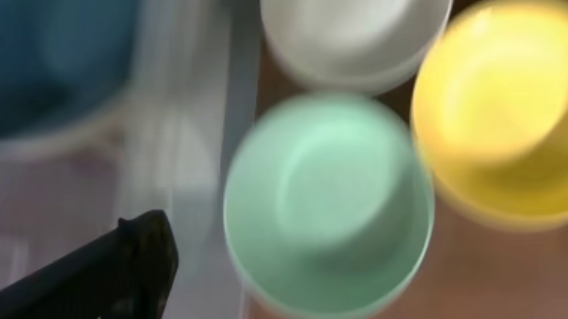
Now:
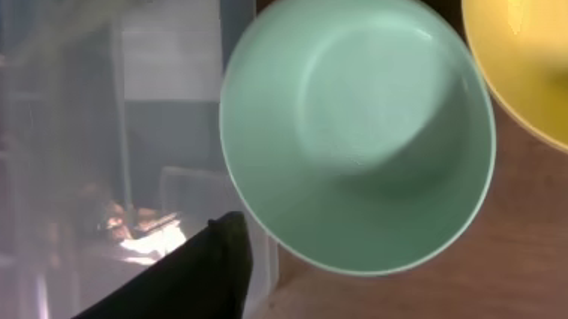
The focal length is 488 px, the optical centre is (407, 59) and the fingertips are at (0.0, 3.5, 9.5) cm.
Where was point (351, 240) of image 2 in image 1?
[318, 298]
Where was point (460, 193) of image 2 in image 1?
[403, 260]
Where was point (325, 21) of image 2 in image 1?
[307, 128]
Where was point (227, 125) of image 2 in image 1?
[230, 203]
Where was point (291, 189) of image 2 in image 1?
[269, 259]
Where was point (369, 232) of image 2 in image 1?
[331, 293]
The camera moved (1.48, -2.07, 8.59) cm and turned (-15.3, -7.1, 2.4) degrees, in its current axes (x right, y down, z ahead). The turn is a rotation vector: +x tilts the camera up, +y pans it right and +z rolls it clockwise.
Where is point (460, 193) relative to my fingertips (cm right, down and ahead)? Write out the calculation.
In image 1: (403, 260)
Lens distortion: small
Without the rotation = (403, 260) rotated by (15.3, 7.1, -2.4) degrees = (468, 119)
Disparity in y = 119 - 193 = -74 px
Pixels from centre = 119 - 59 = 60 px
Depth = (focal length * move down - pixels from centre * move ahead) / disparity = (488 * (-2.07) - 60 * 8.59) / (-74) = (-1010.16 - 515.4) / (-74) = -1525.56 / (-74) = 20.6 cm
Right of the camera = (x - centre x) * depth / focal length = (460 - 407) * 20.6 / 488 = 2.2 cm
Down from the camera = (y - centre y) * depth / focal length = (193 - 59) * 20.6 / 488 = 5.7 cm
Offset = (right, down, depth) - fingertips = (2.2, 5.7, 20.6) - (0.0, 3.5, 9.5) = (2.2, 2.2, 11.1) cm
Between the fingers? no
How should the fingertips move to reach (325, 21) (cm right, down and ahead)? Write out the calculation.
In image 1: (307, 128)
Lens distortion: small
Without the rotation = (307, 128) rotated by (15.3, 7.1, -2.4) degrees = (369, 0)
Disparity in x = 369 - 325 = 44 px
Pixels from centre = 369 - 407 = -38 px
Depth = (focal length * move right - pixels from centre * move ahead) / disparity = (488 * 1.48 - (-38) * 8.59) / 44 = (722.24 - (-326.42)) / 44 = 1048.66 / 44 = 23.8 cm
Right of the camera = (x - centre x) * depth / focal length = (325 - 407) * 23.8 / 488 = -4.0 cm
Down from the camera = (y - centre y) * depth / focal length = (21 - 59) * 23.8 / 488 = -1.9 cm
Offset = (right, down, depth) - fingertips = (-4.0, -1.9, 23.8) - (0.0, 3.5, 9.5) = (-4.0, -5.4, 14.3) cm
Between the fingers? no
